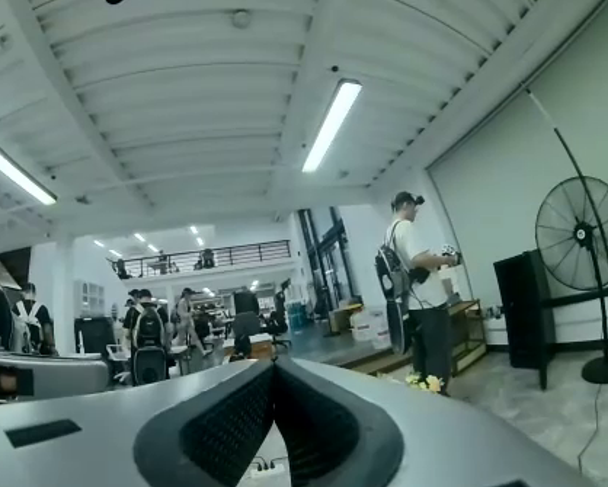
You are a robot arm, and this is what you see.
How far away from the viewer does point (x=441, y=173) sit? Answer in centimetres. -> 286.4 centimetres or so.
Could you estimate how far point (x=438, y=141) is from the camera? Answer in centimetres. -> About 254.0 centimetres from the camera.
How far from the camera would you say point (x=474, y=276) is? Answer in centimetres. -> I'd estimate 254.8 centimetres.
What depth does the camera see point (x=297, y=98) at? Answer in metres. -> 1.741 metres, roughly.
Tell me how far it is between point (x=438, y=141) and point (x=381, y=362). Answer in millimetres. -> Best guess: 2937 millimetres.
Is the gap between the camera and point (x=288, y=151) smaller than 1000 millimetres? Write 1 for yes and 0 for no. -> 0
